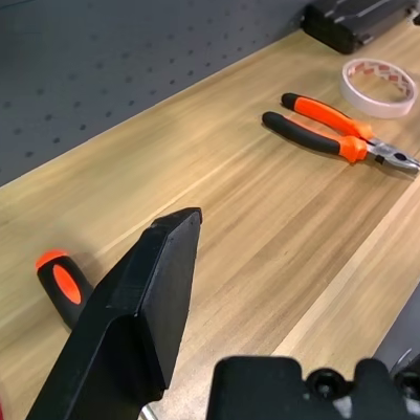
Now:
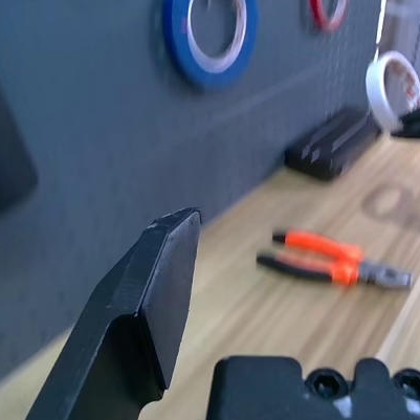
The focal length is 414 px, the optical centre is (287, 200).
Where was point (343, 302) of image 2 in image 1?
[347, 174]
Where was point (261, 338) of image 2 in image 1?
[260, 196]
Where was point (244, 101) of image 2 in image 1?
out of view
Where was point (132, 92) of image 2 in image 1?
out of view
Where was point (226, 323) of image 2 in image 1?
[225, 175]
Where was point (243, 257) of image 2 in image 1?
[248, 112]
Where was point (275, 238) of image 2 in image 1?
[284, 102]
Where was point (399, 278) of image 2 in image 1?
[408, 162]
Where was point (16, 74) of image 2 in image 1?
out of view
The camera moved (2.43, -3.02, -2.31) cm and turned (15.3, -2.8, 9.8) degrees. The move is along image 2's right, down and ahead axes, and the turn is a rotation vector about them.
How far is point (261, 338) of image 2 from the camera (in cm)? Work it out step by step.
Match in image 1: (260, 196)
Lens distortion: small
With the camera's turn undone = (260, 196) rotated by (-15.3, 2.8, -9.8) degrees = (289, 311)
Disparity in x = 289 − 261 = 28 px
Pixels from centre = 289 − 287 = 2 px
Depth = (focal length × move right − pixels from centre × move ahead) ÷ disparity = (414 × 2.43 − 2 × (-2.31)) ÷ 28 = (1006.02 − (-4.62)) ÷ 28 = 1010.64 ÷ 28 = 36.1 cm
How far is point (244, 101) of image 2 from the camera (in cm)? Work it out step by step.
Match in image 1: out of view, so can't triangulate
Depth ≈ 46.7 cm
